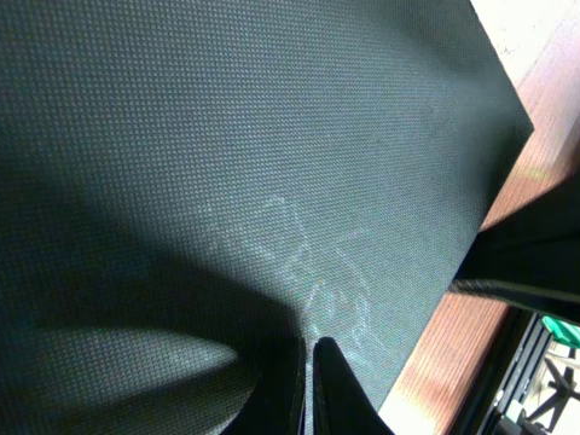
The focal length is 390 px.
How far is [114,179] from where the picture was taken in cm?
6.7

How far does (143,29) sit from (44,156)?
0.089 feet

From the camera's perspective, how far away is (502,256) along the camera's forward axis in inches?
5.18

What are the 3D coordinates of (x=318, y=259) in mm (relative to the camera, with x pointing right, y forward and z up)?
(7, 92, -10)

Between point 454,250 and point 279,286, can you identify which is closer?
point 279,286

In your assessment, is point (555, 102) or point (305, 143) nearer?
point (305, 143)

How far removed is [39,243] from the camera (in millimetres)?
62

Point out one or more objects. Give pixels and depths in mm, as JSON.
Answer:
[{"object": "textured dark lid", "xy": [219, 157], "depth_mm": 78}]

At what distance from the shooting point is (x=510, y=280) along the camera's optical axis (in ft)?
0.42

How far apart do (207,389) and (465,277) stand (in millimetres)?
102

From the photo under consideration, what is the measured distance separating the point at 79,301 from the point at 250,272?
0.03 meters

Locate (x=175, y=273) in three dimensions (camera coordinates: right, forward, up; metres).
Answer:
(-0.021, 0.074, -0.010)

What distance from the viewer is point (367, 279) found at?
10.2 centimetres

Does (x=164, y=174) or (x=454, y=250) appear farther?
(x=454, y=250)

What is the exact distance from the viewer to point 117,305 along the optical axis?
6.9cm

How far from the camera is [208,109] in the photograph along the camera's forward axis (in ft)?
0.25

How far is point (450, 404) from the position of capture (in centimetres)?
30.8

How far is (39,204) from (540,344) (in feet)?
1.30
